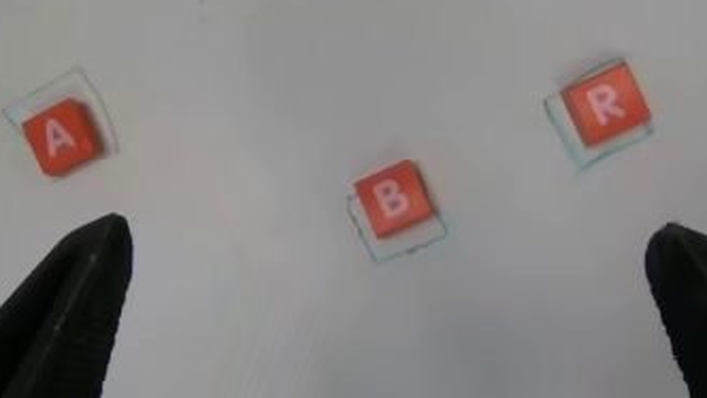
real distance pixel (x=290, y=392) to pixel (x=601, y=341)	157 mm.
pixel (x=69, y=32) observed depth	365 mm.
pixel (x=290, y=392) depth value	345 mm.
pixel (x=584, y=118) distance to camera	331 mm.
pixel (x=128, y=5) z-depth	364 mm.
